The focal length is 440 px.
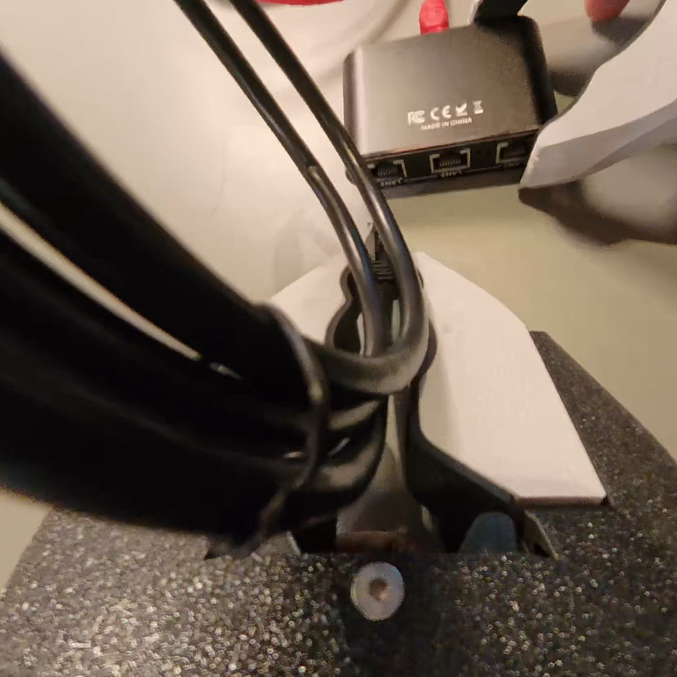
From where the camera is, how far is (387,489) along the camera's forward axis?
14.6 cm

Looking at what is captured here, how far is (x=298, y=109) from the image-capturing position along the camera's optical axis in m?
0.18

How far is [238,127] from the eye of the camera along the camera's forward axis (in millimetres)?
191

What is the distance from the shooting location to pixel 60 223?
0.126 feet

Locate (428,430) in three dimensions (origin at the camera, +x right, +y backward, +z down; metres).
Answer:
(0.015, -0.074, 0.015)

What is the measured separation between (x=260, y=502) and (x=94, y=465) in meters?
0.02

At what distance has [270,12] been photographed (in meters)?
0.20

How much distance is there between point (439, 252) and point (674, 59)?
0.09 meters

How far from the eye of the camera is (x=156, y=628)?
0.05 metres

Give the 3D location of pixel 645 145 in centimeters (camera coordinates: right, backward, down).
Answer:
(8.7, -11.0, -5.5)

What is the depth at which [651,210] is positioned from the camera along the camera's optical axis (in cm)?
14.0

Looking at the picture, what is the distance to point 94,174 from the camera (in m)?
0.04

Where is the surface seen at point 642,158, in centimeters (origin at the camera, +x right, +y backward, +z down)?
(11.2, -14.3, -6.6)

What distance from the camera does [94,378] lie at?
0.04 meters
